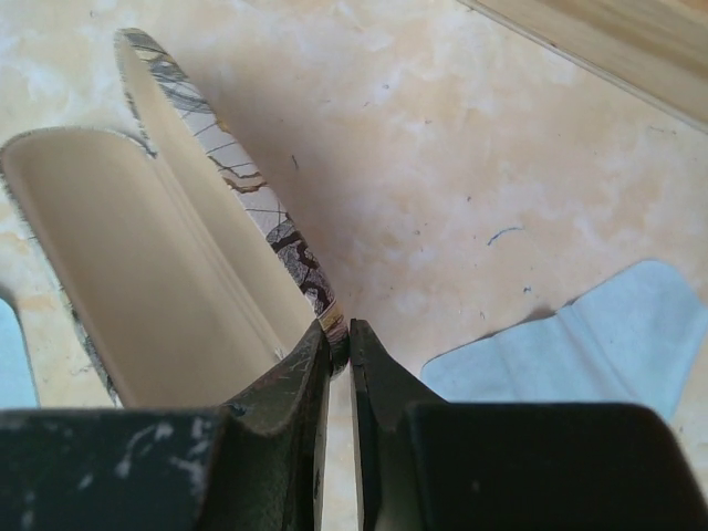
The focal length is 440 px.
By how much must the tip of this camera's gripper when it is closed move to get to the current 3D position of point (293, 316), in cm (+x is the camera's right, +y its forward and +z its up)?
(-2.0, 2.0, 0.2)

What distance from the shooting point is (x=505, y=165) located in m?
0.200

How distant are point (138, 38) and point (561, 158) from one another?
0.188m

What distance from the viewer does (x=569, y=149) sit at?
7.82 inches

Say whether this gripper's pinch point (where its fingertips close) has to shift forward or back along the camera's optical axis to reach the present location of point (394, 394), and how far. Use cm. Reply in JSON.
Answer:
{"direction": "back", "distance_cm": 6.5}

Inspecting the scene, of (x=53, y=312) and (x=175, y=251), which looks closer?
(x=175, y=251)

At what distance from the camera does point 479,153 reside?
20.1cm

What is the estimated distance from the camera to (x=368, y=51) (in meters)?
0.206

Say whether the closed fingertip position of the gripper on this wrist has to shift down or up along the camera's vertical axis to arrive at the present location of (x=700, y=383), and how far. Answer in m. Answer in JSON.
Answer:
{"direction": "down", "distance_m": 0.031}

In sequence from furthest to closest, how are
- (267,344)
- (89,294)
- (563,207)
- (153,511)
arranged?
(563,207), (267,344), (89,294), (153,511)

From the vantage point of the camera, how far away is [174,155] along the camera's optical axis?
18.2 centimetres

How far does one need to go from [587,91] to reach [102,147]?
0.222 metres

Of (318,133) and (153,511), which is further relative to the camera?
(318,133)

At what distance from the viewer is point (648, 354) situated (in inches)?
7.56

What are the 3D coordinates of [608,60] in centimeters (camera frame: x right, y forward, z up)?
(11.1, 18.7, 9.1)

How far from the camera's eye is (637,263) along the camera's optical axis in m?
0.195

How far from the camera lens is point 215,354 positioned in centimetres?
17.1

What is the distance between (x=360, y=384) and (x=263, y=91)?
0.549ft

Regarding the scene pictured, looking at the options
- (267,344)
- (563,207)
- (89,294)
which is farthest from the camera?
(563,207)

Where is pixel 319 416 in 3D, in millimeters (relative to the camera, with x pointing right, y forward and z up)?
(-7, 88, -30)

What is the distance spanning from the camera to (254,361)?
0.570 feet

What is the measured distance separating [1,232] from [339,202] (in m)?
0.170

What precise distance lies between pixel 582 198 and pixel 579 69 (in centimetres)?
6.1

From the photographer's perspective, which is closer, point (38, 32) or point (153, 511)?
point (153, 511)

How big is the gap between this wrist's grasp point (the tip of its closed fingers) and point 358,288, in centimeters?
5.5

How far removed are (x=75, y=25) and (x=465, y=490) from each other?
0.899 ft

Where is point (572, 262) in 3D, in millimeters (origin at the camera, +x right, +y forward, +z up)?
(100, 197, 3)
